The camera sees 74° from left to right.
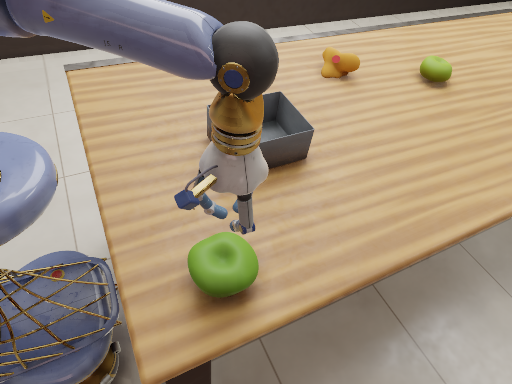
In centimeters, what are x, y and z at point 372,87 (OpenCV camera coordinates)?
(41.2, -36.9, 120.6)

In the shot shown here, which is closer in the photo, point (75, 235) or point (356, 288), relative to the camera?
point (356, 288)

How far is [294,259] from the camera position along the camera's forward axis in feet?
2.335

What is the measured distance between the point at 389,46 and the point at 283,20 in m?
2.222

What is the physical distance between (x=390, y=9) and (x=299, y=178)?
3888 mm

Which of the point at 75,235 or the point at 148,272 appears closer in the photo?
the point at 148,272

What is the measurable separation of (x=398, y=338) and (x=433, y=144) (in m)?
0.883

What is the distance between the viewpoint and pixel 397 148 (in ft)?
3.252

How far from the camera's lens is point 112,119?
0.952 m

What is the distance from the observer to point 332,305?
1.522 metres

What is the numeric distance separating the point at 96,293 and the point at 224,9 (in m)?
2.710

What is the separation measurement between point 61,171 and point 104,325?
1.110m

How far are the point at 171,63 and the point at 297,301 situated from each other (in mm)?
492

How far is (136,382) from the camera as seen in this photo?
125.1 cm

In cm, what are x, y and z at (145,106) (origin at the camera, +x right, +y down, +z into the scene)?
(-32.6, -25.2, 100.6)

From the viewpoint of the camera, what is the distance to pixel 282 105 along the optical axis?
37.73 inches

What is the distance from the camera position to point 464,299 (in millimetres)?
1606

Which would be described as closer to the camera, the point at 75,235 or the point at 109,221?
the point at 109,221

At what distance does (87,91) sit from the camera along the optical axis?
102.6 centimetres

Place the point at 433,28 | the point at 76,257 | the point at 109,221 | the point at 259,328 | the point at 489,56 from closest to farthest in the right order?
the point at 259,328 → the point at 109,221 → the point at 76,257 → the point at 489,56 → the point at 433,28

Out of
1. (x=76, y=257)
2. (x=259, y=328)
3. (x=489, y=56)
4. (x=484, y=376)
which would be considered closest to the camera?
(x=259, y=328)

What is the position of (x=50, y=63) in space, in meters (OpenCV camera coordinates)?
(-1.554, -0.972, 2.579)

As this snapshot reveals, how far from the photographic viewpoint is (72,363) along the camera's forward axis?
1041mm
